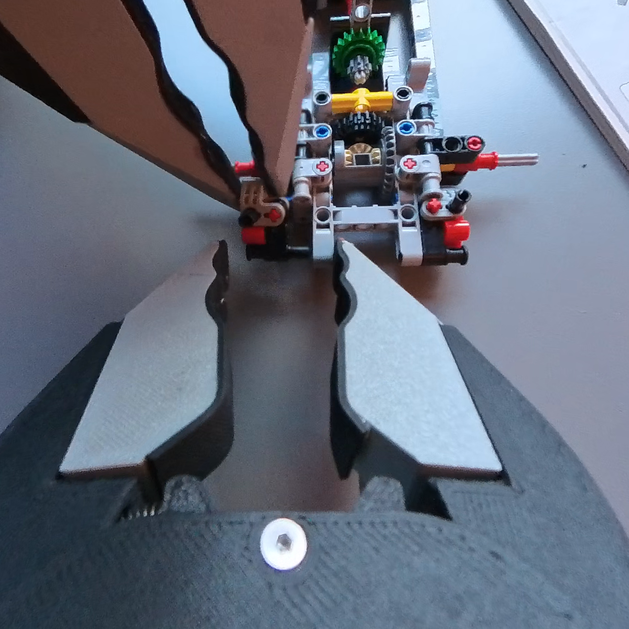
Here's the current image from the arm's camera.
Seen from the camera, the spot at (29,124) lies at a depth of 0.175 metres.
Seen from the camera, the spot at (445,50) lies at a depth of 0.184 metres.
Seen from the camera, the spot at (8,451) lies at a depth of 0.063 metres.
